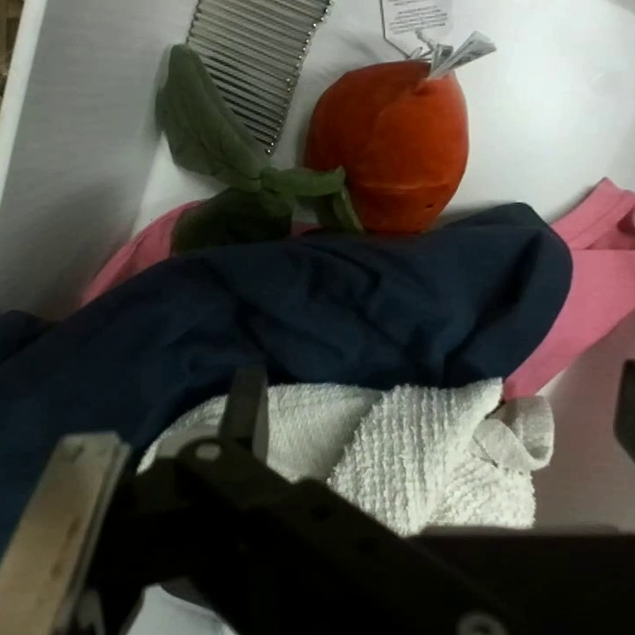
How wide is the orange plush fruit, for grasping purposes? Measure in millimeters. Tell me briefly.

Looks like 75 millimeters.

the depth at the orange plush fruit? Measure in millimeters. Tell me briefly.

Roughly 274 millimeters.

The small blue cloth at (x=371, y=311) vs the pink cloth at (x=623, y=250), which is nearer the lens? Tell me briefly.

the small blue cloth

